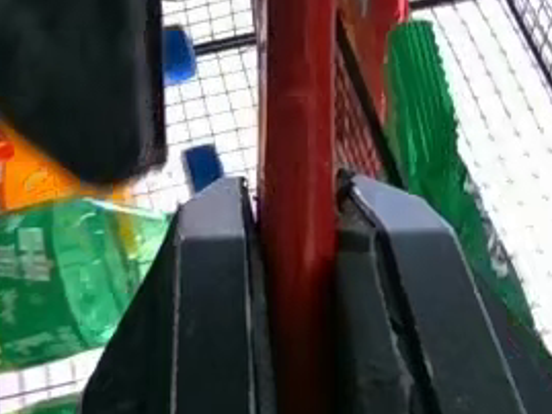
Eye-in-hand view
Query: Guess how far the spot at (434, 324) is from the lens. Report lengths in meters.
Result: It's about 0.069m away.
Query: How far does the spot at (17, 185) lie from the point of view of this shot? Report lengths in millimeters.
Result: Close to 335mm.
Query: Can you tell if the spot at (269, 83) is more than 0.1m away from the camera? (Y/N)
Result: N.
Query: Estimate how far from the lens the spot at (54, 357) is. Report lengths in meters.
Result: About 0.286m.
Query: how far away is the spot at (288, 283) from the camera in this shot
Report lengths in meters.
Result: About 0.076m from the camera.
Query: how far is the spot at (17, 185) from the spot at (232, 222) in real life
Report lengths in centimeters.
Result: ~27.5cm
